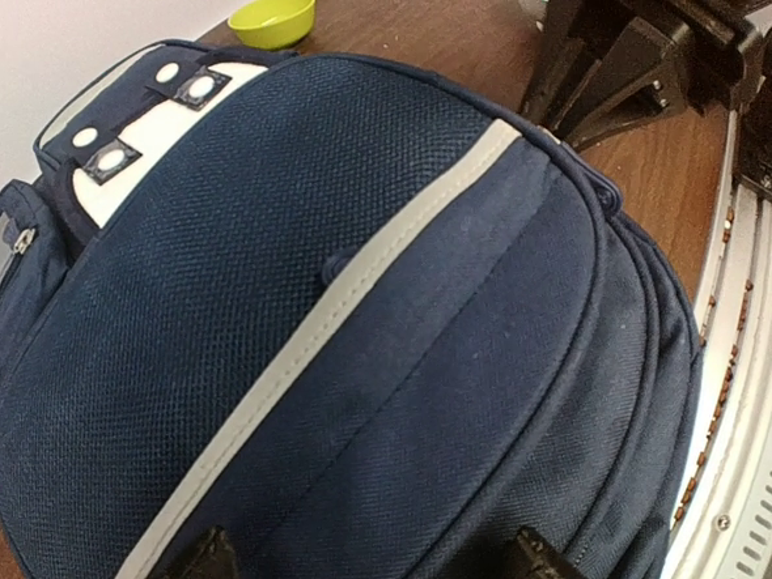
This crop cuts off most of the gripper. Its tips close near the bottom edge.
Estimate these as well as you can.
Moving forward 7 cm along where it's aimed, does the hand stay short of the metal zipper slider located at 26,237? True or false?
True.
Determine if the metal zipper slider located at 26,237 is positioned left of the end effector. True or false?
True.
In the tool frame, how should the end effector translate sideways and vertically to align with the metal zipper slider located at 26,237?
Left: 16.9 cm; up: 5.6 cm.
